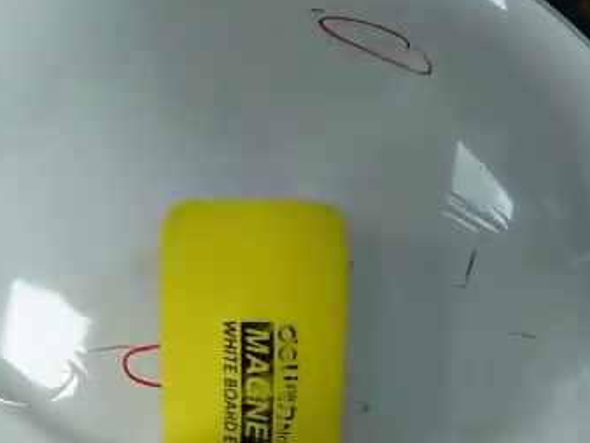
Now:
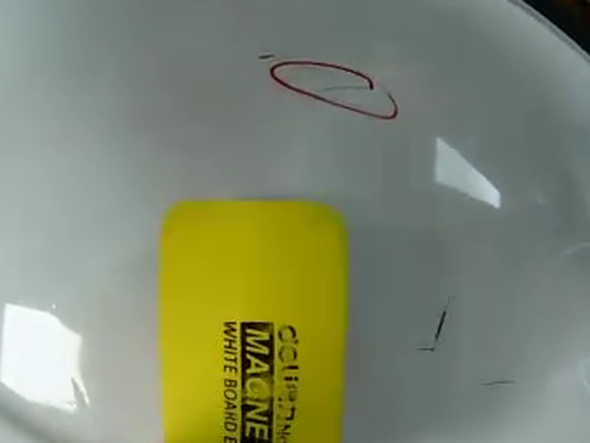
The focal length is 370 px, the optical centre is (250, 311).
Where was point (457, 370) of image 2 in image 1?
[470, 373]
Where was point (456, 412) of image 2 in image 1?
[466, 417]
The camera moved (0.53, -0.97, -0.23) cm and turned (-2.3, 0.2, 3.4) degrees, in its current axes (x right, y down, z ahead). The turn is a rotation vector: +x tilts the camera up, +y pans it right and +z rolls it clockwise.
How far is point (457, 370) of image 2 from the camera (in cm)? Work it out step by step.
In image 1: (470, 373)
Lens distortion: too large to triangulate
Depth: about 13.9 cm
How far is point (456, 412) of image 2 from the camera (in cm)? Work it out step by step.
In image 1: (466, 417)
Lens distortion: too large to triangulate
Depth: about 14.0 cm
